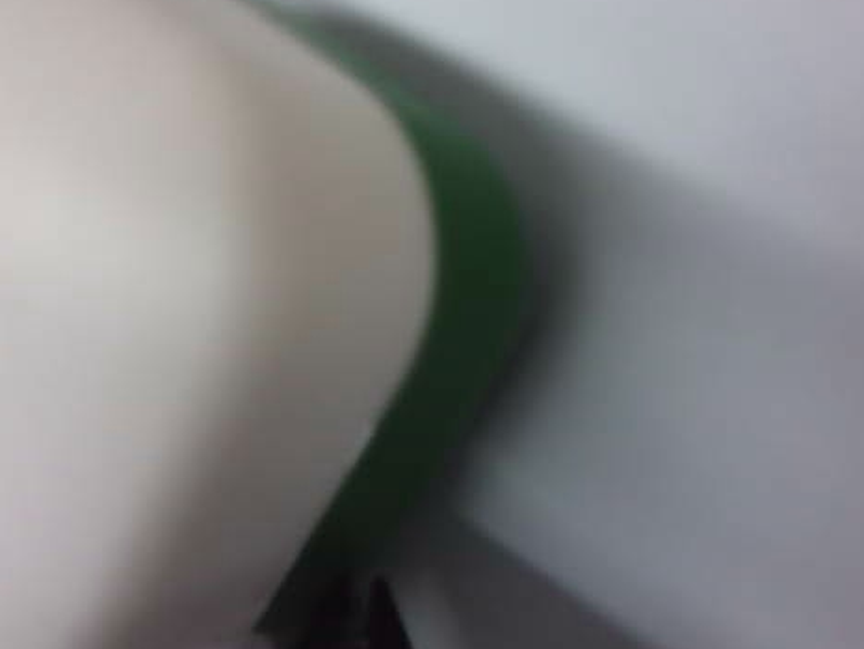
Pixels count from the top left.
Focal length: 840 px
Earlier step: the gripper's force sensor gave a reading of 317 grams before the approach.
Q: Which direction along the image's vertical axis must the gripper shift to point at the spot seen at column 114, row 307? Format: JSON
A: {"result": "up"}
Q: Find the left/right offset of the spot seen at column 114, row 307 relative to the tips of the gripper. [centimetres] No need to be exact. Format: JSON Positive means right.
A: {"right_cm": -2}
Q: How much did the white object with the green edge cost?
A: Can't tell from a photo
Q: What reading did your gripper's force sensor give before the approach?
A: 317 grams
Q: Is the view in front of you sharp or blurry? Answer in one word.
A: Blurry
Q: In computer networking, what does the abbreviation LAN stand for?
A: Local area network
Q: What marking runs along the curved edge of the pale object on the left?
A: A dark green band runs along its curved edge.
